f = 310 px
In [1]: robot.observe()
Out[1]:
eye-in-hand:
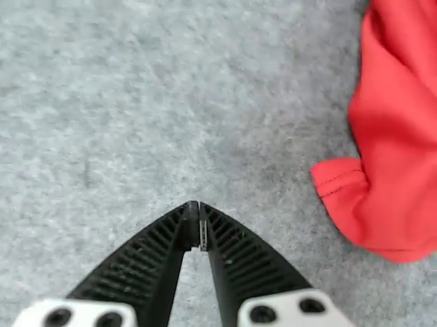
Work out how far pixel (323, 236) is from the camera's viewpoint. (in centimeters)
17.8 cm.
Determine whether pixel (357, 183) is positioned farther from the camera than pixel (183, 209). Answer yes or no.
Yes.
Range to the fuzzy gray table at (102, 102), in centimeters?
16.2 cm.
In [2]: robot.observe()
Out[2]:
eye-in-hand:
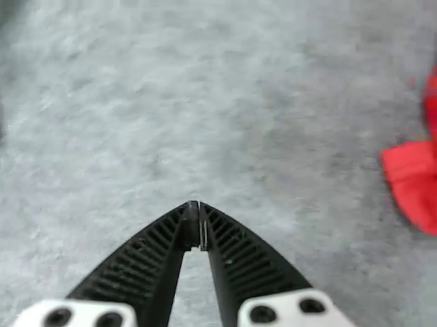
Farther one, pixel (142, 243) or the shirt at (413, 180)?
The shirt at (413, 180).
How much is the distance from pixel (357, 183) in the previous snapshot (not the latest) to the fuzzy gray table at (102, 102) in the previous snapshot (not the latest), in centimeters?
14.5 cm.
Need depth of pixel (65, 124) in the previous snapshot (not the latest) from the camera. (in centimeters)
16.2 cm.
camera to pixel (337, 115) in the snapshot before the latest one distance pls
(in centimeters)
17.3 cm.
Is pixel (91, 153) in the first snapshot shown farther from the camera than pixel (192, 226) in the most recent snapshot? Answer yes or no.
Yes.
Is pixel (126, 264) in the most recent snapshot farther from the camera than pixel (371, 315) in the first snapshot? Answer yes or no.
No.
